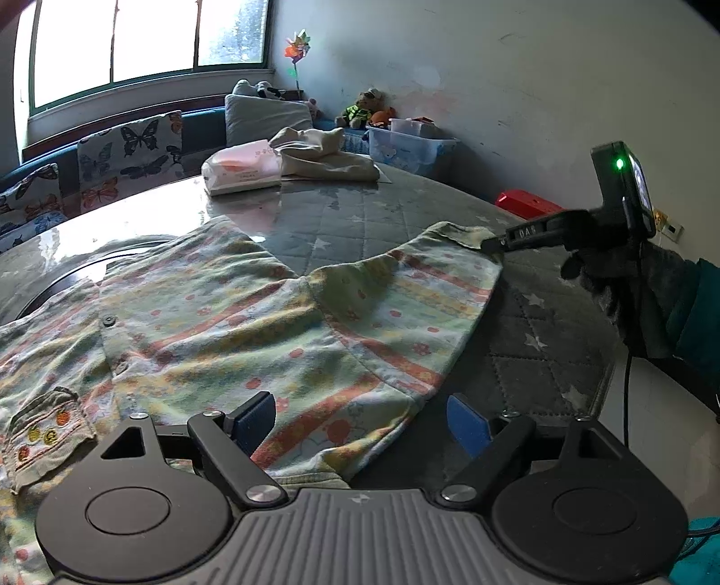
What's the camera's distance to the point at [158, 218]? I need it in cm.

39 cm

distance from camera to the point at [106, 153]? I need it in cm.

116 cm

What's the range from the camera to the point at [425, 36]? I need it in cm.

136 cm

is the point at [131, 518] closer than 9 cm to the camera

Yes

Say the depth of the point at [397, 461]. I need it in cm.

17 cm

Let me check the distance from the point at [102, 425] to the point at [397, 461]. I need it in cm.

18 cm

